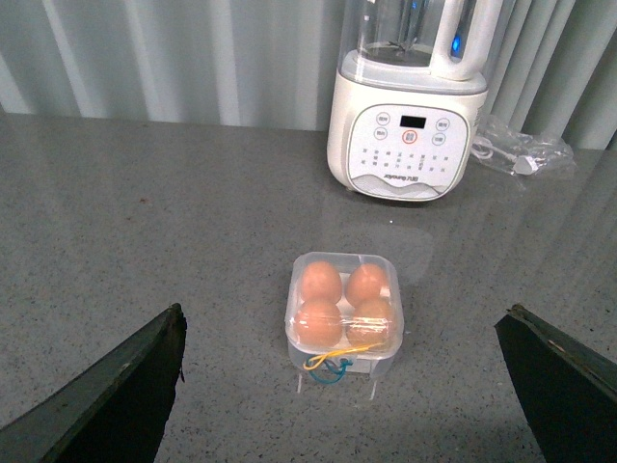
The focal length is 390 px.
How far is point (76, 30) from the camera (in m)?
0.691
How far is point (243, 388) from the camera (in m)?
0.329
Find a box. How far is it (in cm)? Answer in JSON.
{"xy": [343, 315], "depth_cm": 32.5}
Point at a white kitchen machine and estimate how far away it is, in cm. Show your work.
Position in the image: (410, 87)
Opposite edges: (336, 84), (482, 104)
Size in pixels = √((482 − 336)² + (104 − 84)²) = 147 px
Real size ≈ 19.2 cm
Depth = focal length × real size ÷ size in pixels = 390 × 19.2 ÷ 147 = 50.9 cm
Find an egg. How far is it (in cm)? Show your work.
Position in the image: (320, 280)
Opposite edges: (301, 279), (342, 283)
Size in pixels = √((342 − 301)² + (283 − 279)²) = 41 px
Real size ≈ 3.7 cm
Depth = focal length × real size ÷ size in pixels = 390 × 3.7 ÷ 41 = 35.2 cm
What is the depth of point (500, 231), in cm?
54.0
